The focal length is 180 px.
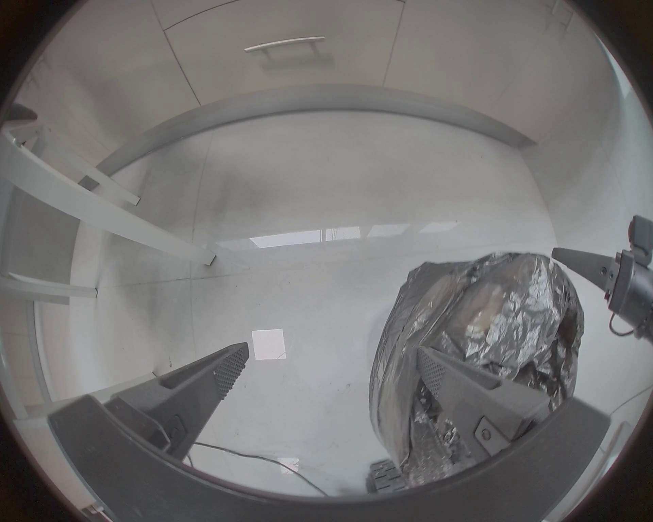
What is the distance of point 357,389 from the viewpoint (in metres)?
0.283

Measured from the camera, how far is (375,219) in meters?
0.355

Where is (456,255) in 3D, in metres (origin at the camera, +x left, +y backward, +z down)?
(-0.296, -0.347, -0.013)

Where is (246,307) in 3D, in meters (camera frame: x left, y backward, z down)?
(0.151, -0.309, 0.087)

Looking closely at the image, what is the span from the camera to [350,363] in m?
0.294

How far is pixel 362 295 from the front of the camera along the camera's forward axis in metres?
0.322

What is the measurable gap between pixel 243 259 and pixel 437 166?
1.767 feet

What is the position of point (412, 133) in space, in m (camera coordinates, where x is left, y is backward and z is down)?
(-0.257, -0.423, -0.385)

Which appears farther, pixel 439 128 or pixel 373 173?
pixel 439 128

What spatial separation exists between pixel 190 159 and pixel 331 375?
646 mm

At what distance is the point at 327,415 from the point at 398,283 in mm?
293

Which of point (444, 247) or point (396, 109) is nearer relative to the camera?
point (444, 247)

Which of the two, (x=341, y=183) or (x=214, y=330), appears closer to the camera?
(x=214, y=330)

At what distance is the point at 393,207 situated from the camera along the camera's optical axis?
36.4cm

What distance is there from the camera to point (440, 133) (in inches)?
17.14

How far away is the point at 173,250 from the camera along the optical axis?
219 millimetres

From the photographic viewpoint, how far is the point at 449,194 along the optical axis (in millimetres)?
381

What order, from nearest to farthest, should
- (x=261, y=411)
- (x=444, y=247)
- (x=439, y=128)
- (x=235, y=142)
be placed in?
1. (x=261, y=411)
2. (x=444, y=247)
3. (x=235, y=142)
4. (x=439, y=128)

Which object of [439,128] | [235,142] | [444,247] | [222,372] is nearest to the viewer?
[222,372]

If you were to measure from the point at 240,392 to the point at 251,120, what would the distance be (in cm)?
69.2

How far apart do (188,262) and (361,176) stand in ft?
1.410

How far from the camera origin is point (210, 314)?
0.991 feet

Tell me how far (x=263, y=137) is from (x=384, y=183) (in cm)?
33.9
